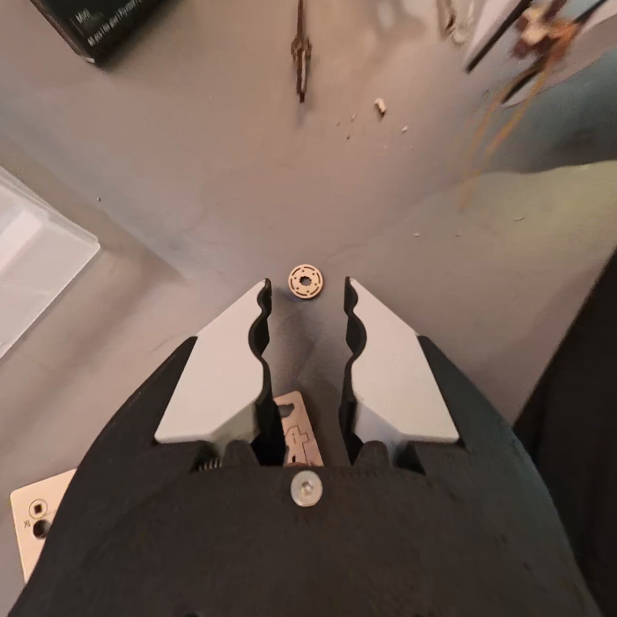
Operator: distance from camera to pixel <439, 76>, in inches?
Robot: 7.1 inches.
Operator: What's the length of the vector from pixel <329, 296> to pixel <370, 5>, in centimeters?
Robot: It comes to 21.8 centimeters.
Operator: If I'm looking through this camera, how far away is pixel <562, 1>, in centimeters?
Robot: Looks like 7.8 centimeters.
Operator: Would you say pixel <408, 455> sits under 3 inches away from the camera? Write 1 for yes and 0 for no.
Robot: 1
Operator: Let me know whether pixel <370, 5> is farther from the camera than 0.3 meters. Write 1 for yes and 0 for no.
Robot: 0
